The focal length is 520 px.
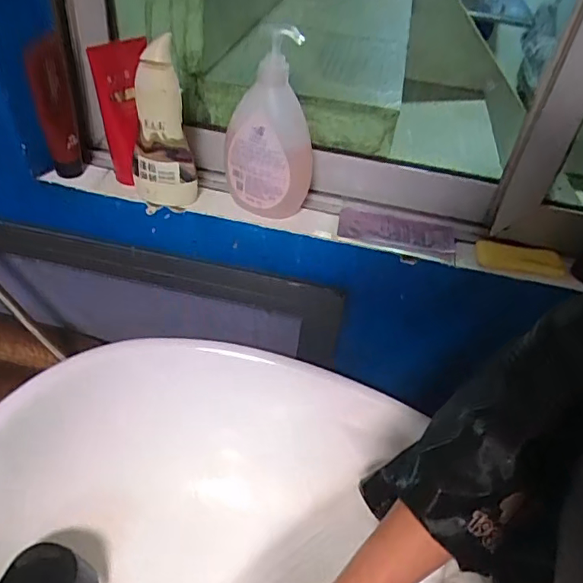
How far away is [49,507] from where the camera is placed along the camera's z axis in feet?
1.873

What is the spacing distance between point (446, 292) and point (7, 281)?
23.85 inches

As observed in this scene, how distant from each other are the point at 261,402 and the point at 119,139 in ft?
1.159

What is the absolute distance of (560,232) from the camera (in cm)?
59.9

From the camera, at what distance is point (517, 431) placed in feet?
1.113

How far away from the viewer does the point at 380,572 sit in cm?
34.6

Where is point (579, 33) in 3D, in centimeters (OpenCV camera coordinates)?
(26.7, -23.9, 47.9)

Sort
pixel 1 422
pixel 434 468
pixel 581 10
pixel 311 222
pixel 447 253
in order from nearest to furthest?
pixel 434 468 < pixel 581 10 < pixel 1 422 < pixel 447 253 < pixel 311 222

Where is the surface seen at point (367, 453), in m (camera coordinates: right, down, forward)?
(0.090, 0.192, 0.611)

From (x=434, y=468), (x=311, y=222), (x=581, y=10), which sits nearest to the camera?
(x=434, y=468)

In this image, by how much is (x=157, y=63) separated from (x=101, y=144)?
0.571 ft

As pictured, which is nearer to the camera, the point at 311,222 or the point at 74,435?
the point at 74,435

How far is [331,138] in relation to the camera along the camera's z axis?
641 millimetres

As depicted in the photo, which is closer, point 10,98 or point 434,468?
point 434,468

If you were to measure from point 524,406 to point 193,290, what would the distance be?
1.440ft

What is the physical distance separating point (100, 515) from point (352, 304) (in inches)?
15.06

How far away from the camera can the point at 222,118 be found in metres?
0.672

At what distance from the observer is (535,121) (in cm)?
53.9

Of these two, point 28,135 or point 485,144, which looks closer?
point 28,135

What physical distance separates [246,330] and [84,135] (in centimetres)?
32.3

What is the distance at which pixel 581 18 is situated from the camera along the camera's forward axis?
18.76 inches

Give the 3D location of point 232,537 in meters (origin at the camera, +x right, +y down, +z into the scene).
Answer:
(-0.069, 0.288, 0.605)

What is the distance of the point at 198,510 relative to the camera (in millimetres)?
605
